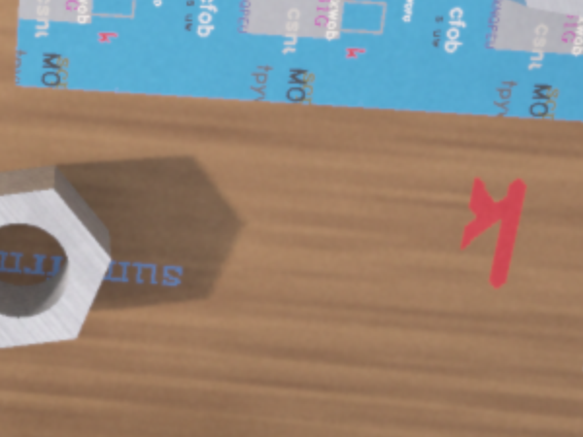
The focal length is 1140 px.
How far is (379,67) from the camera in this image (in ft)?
0.845

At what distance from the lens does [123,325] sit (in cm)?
29.7

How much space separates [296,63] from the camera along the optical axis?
254 mm

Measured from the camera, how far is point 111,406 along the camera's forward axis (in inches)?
11.96

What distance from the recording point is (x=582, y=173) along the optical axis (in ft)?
0.999

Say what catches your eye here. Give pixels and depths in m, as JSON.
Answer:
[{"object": "nut", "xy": [0, 300], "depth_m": 0.276}]

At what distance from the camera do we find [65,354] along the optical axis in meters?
0.296

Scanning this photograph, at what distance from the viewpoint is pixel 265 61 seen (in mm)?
252
